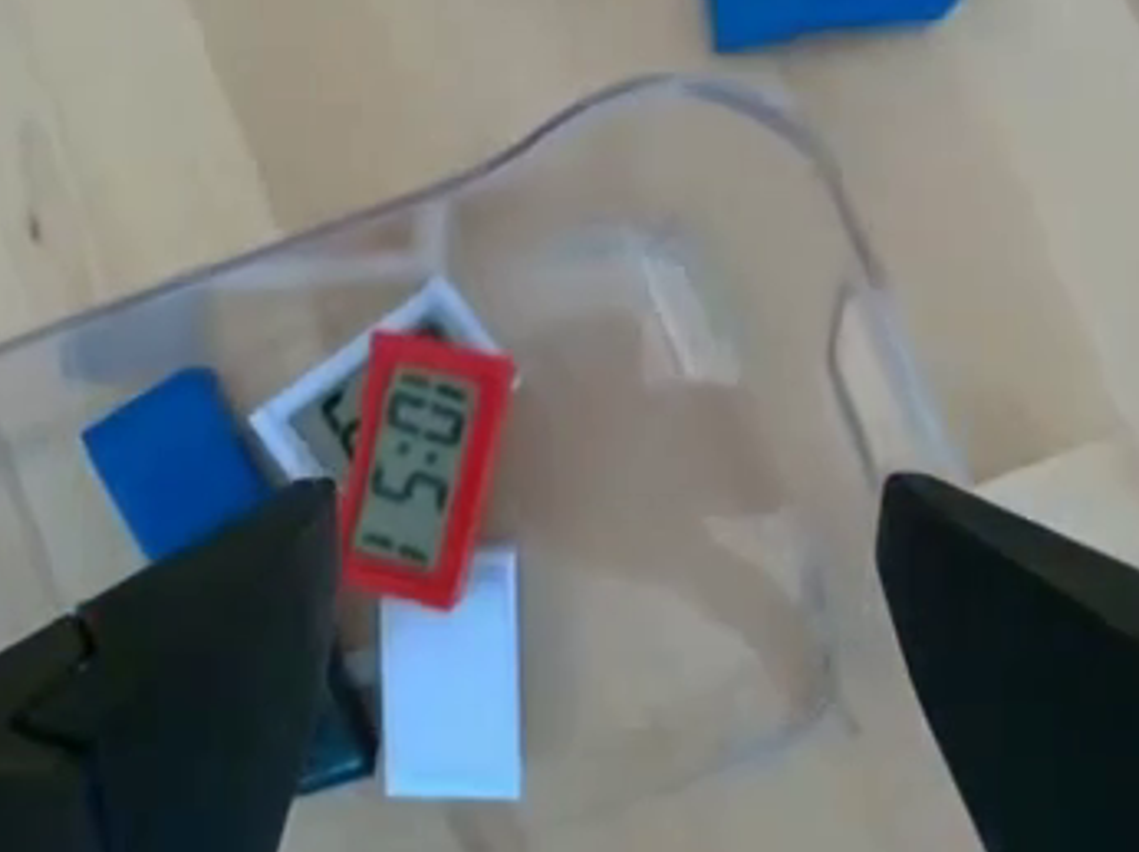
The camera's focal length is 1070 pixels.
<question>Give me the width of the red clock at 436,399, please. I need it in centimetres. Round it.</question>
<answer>3 cm</answer>
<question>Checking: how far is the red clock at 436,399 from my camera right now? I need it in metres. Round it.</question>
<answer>0.26 m</answer>
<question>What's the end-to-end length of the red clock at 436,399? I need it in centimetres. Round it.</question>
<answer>6 cm</answer>
